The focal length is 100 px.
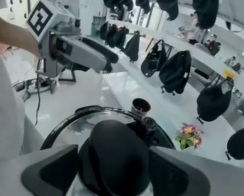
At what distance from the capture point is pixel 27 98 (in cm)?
111.6

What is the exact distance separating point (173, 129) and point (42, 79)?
1.75 metres

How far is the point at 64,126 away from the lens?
173 mm

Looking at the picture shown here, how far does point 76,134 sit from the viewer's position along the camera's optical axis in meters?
0.17

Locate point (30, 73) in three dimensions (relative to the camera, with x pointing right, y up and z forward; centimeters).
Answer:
(-177.3, 49.6, 150.6)

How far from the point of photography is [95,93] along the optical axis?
154.5 cm

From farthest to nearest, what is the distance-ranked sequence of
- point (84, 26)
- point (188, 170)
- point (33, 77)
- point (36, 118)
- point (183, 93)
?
point (84, 26), point (33, 77), point (36, 118), point (183, 93), point (188, 170)

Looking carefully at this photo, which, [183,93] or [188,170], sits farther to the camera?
[183,93]

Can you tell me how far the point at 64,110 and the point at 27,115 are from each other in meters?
0.50

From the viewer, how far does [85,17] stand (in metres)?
2.83

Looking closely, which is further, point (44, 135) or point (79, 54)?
point (44, 135)

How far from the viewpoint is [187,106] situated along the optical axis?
0.71 metres

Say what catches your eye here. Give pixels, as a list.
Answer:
- bulky black handle (115, 157)

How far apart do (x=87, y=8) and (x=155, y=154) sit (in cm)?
420.5

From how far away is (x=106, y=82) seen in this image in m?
1.50

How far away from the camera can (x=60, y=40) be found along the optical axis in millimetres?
143

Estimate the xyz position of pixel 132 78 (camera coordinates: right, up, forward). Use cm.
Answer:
(18.9, 33.9, 174.4)

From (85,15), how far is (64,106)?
11.105 ft
